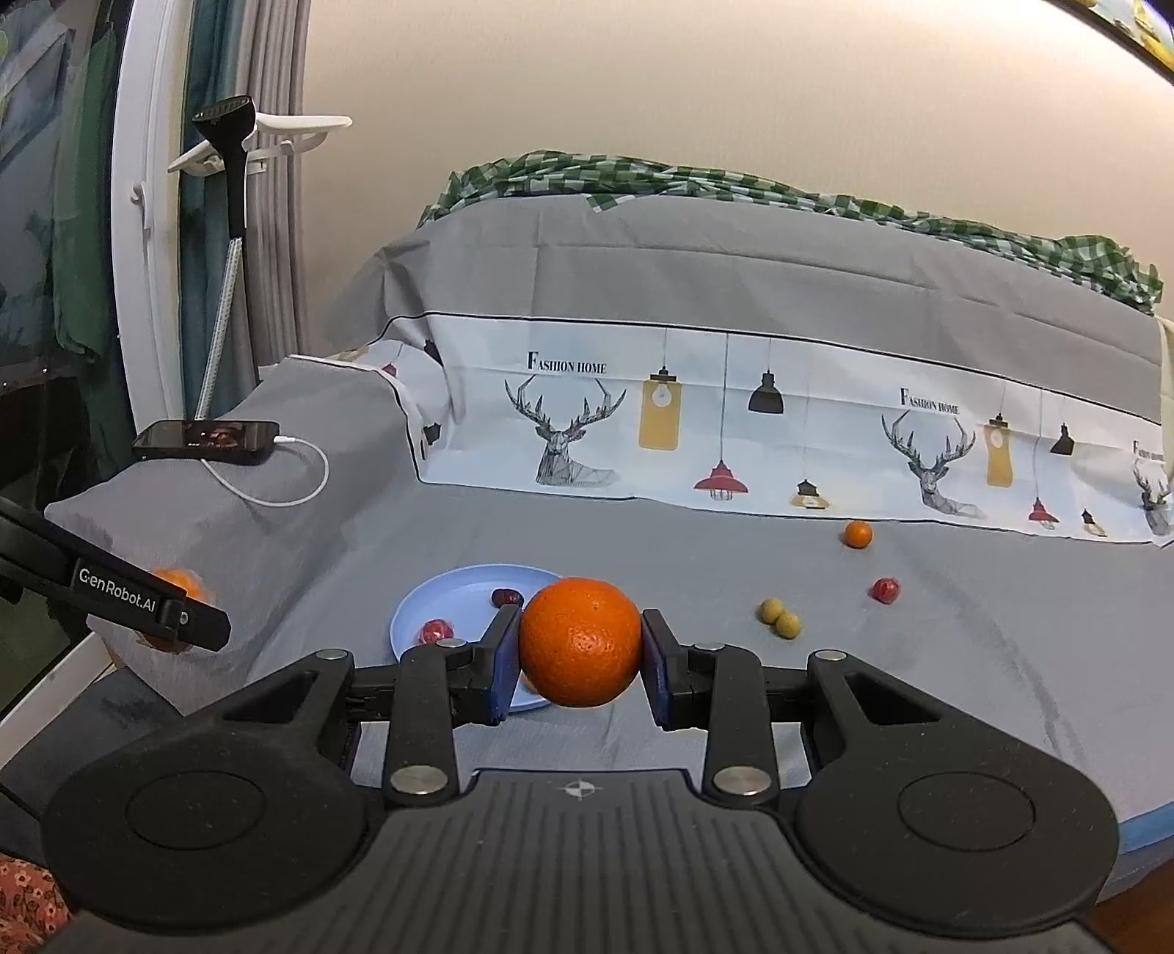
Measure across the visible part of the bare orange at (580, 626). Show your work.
Physical size: about 3.2 cm
Edge pixels: (580, 577), (580, 707)
Size in pixels = 707 - 577 = 130 px
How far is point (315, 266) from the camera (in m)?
1.095
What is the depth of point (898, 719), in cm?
7.2
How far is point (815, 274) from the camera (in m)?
0.778
